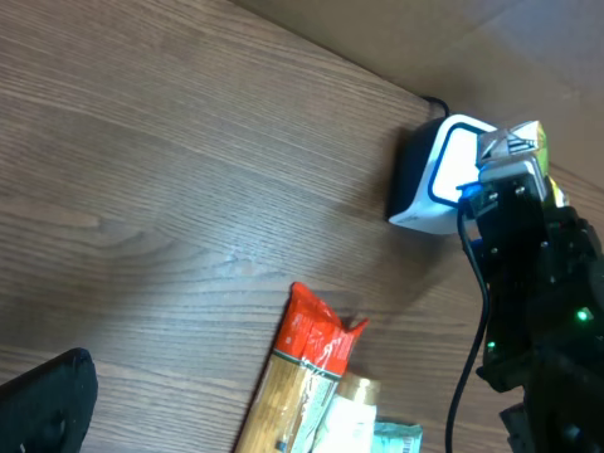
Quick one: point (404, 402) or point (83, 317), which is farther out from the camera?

Point (404, 402) is further.

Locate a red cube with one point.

The camera can't see the red cube from here.

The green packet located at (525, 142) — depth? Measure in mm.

It's about 339 mm away.

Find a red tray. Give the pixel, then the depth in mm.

I can't spot any red tray.

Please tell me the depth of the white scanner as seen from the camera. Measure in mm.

Somewhere near 427 mm.

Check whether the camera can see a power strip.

no

